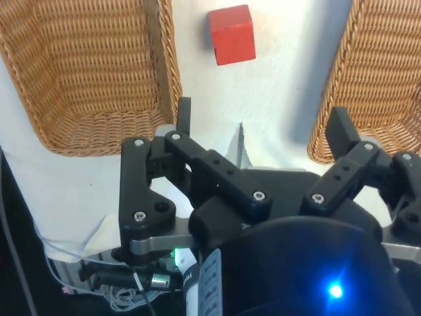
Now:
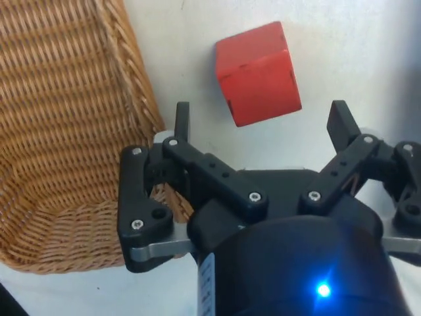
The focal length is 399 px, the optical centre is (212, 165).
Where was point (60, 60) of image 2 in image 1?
[111, 9]
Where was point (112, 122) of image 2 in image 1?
[134, 55]
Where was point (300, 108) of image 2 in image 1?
[255, 57]
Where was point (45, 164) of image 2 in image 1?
[81, 79]
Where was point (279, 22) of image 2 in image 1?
[247, 5]
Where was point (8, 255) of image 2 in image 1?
[48, 140]
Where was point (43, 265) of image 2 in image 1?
[72, 150]
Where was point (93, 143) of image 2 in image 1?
[118, 68]
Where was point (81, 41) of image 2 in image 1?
[128, 0]
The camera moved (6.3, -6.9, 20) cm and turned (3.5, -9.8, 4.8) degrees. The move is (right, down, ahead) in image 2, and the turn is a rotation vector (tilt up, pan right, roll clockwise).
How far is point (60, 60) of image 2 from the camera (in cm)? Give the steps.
Same point in image 1: (111, 9)
Lens distortion: small
Corrected for the turn = (111, 9) rotated by (-3.5, 9.8, -4.8) degrees = (172, 46)
Parallax in x = 172 - 60 = 112 px
Pixels from centre = 172 - 212 = -40 px
Depth = (focal length · move right - pixels from centre · move ahead) / parallax = (399 · 6.3 - (-40) · 20) / 112 = (2513.7 - (-800)) / 112 = 3313.7 / 112 = 29.6 cm
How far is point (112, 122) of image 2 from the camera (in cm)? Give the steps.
Same point in image 1: (134, 55)
Lens distortion: small
Corrected for the turn = (134, 55) rotated by (-3.5, 9.8, -4.8) degrees = (196, 87)
Parallax in x = 196 - 112 = 84 px
Pixels from centre = 196 - 212 = -16 px
Depth = (focal length · move right - pixels from centre · move ahead) / parallax = (399 · 6.3 - (-16) · 20) / 84 = (2513.7 - (-320)) / 84 = 2833.7 / 84 = 33.7 cm
